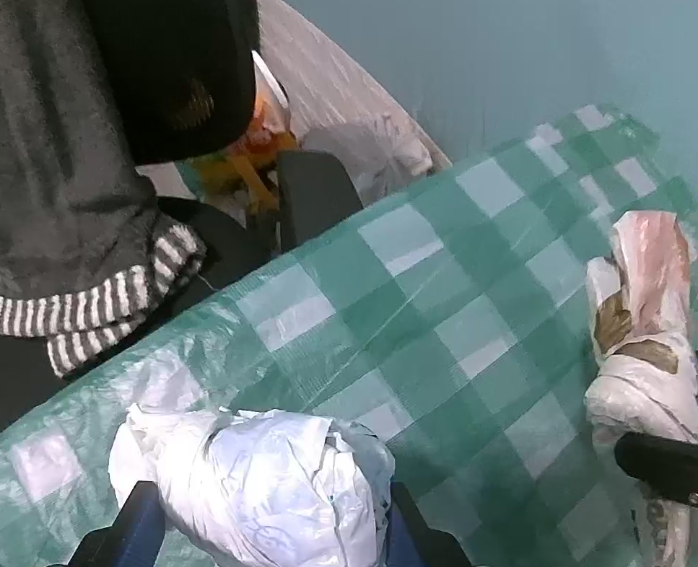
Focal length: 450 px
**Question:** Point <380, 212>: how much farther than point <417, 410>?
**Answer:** 4 centimetres

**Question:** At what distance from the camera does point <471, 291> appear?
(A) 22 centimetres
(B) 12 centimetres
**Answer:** (A)

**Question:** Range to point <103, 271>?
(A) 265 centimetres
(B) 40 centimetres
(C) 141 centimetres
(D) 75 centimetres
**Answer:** (B)

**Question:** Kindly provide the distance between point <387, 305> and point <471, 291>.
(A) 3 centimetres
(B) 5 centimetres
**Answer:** (B)

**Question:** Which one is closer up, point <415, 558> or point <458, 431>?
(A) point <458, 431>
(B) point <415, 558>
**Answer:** (B)

